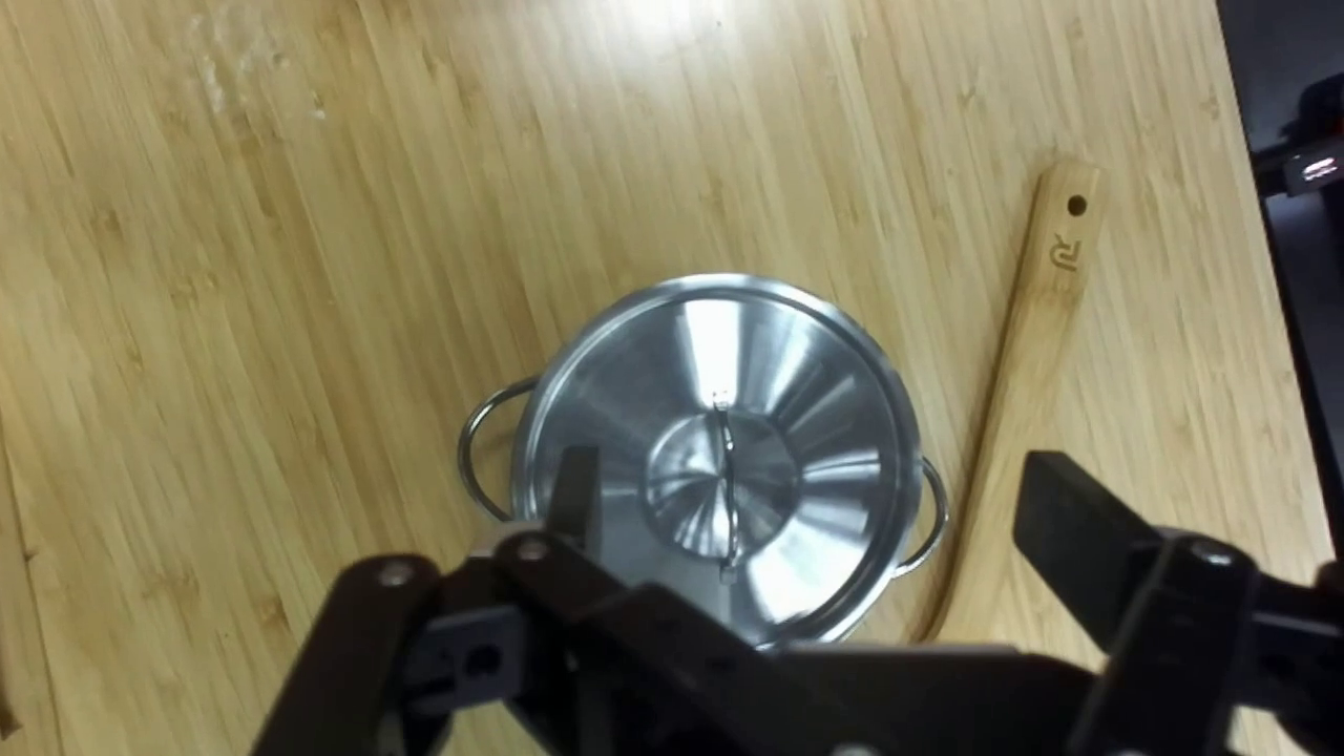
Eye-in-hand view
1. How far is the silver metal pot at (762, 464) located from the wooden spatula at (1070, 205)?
about 0.165 meters
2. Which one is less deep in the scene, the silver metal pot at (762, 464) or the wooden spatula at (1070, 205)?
the silver metal pot
